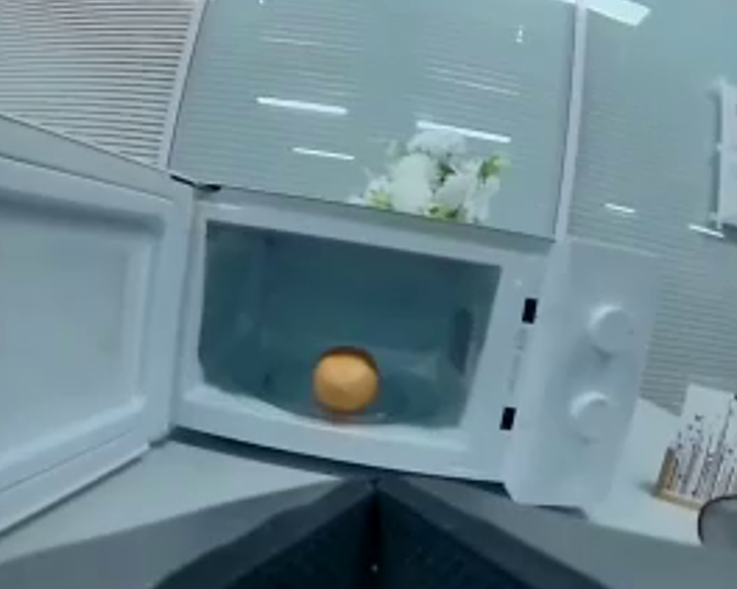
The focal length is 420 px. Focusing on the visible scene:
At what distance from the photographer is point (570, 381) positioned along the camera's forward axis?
0.34 metres

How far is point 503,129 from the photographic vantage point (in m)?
1.04

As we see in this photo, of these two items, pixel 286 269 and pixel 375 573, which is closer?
pixel 375 573

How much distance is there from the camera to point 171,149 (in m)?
1.05

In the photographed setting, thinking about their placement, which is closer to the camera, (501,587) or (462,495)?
(501,587)

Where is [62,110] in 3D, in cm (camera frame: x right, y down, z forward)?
(-93.1, -55.3, 104.9)

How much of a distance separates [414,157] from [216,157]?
780 mm

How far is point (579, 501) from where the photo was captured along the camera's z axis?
347 millimetres

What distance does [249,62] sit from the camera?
1.03 metres

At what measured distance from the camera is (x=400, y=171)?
0.46m

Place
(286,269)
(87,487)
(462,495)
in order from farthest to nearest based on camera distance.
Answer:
(286,269) → (87,487) → (462,495)

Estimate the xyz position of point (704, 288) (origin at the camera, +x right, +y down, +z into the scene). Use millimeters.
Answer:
(1016, -9, 1076)

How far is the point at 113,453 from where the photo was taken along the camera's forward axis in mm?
301

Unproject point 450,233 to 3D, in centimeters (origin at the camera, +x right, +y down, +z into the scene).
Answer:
(7.3, -5.5, 36.7)

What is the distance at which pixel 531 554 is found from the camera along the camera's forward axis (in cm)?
7.0

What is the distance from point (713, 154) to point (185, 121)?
61.66 inches

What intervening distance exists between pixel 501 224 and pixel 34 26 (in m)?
1.62

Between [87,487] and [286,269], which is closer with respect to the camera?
[87,487]

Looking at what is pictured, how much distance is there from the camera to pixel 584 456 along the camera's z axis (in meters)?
0.34

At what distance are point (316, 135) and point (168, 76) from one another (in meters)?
0.47

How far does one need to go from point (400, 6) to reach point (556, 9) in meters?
0.46

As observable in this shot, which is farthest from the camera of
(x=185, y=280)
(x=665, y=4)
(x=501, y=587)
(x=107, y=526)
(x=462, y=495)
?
(x=665, y=4)

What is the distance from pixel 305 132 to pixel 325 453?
34.80 inches
